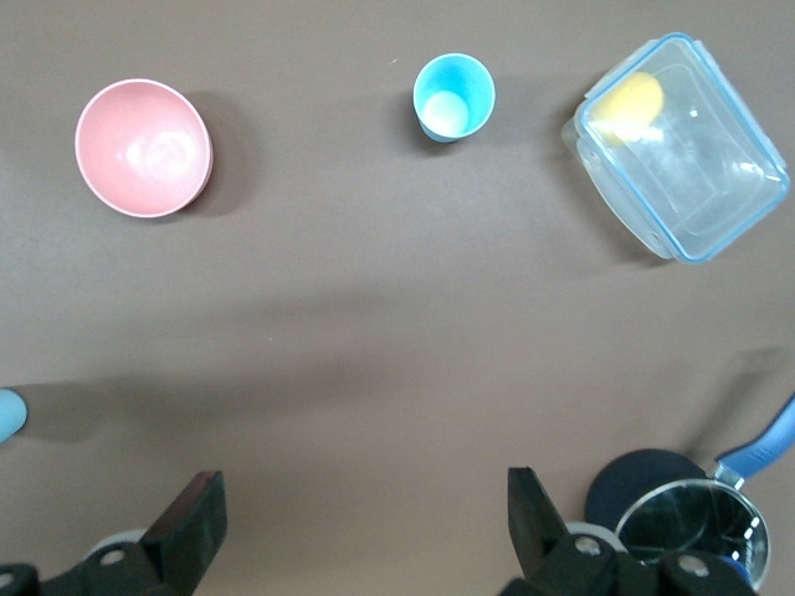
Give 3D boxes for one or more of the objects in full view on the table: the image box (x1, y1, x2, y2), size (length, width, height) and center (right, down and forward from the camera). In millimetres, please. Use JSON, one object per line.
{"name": "clear plastic food container", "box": [563, 34, 790, 263], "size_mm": [208, 158, 77], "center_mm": [278, -147, 495]}
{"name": "pink bowl", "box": [76, 79, 212, 217], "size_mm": [130, 128, 46], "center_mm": [-263, -156, 510]}
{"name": "blue cup", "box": [414, 53, 496, 143], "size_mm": [77, 75, 63], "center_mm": [56, -203, 495]}

